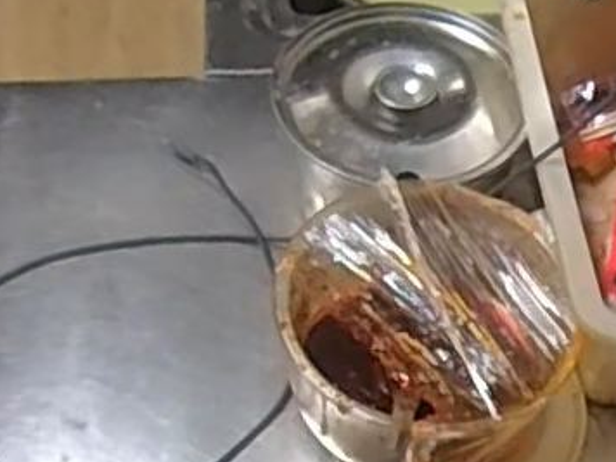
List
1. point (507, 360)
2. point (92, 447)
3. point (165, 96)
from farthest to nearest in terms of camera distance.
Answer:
point (165, 96) → point (92, 447) → point (507, 360)

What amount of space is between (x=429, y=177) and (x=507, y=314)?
0.12 meters

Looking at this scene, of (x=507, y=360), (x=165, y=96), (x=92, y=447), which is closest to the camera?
(x=507, y=360)

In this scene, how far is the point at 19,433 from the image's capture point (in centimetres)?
69.9

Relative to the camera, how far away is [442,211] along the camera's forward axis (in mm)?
686

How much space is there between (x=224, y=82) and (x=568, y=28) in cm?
28.5

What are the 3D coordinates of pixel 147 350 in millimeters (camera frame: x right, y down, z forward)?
(-106, 81, 741)

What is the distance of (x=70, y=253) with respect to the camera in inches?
31.26

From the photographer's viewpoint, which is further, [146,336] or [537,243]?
[146,336]

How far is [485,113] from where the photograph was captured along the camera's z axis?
0.76 metres

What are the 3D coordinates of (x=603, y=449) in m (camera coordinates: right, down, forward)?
(0.190, 0.140, 0.681)

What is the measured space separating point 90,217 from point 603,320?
389mm

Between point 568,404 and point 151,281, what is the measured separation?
302 millimetres

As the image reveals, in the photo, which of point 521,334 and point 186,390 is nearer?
point 521,334

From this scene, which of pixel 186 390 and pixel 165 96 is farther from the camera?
pixel 165 96

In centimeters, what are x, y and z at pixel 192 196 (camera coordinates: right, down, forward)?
(-8.4, -2.4, 83.0)

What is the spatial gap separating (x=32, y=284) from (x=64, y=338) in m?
0.05

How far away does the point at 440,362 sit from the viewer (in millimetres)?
614

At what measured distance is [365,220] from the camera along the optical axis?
672 millimetres

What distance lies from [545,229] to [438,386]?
12.4 centimetres

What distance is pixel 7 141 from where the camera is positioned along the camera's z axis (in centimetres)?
86.3

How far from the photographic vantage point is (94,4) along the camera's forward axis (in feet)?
7.84

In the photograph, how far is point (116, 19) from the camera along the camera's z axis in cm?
236.8
